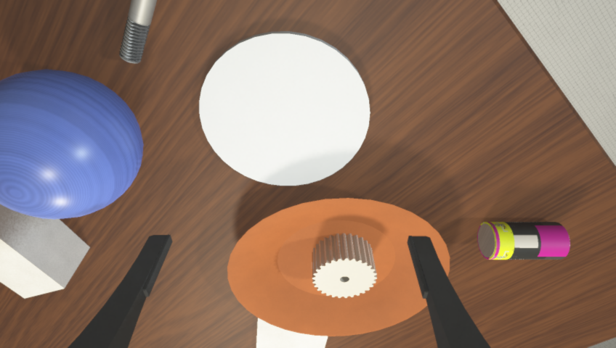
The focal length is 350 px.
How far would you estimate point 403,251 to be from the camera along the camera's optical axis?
264 mm

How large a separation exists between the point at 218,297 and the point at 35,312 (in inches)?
6.74

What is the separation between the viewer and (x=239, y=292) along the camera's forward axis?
27.2 cm

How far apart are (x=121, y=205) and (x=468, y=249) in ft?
0.844

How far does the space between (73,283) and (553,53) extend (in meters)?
1.233

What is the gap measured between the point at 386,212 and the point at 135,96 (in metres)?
0.163

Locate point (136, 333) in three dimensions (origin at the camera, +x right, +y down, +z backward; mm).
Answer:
(-168, 157, -347)

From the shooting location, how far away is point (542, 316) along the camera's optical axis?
0.332 m

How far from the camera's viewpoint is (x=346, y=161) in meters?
0.217

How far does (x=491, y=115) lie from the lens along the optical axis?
0.203 meters

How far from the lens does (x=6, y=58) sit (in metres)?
0.181

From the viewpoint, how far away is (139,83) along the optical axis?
0.190 meters

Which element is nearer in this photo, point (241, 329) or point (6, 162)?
point (6, 162)

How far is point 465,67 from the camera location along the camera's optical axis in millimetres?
186

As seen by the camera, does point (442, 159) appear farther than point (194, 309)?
No

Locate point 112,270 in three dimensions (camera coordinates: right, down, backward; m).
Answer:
(-0.159, 0.079, -0.287)

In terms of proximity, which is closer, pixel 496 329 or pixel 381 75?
pixel 381 75
